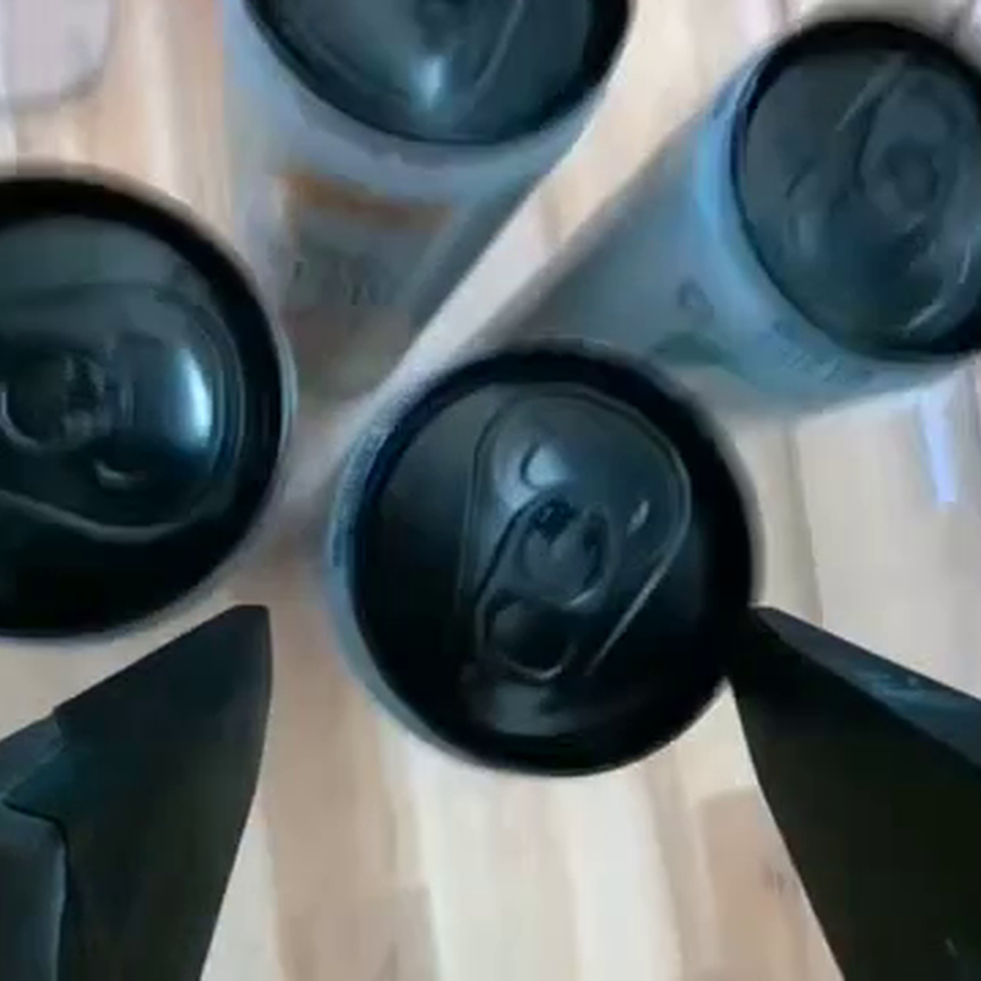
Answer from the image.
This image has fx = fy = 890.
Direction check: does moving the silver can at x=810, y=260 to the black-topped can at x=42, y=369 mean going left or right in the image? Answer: Left
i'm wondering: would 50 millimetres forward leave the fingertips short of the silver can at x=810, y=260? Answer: No
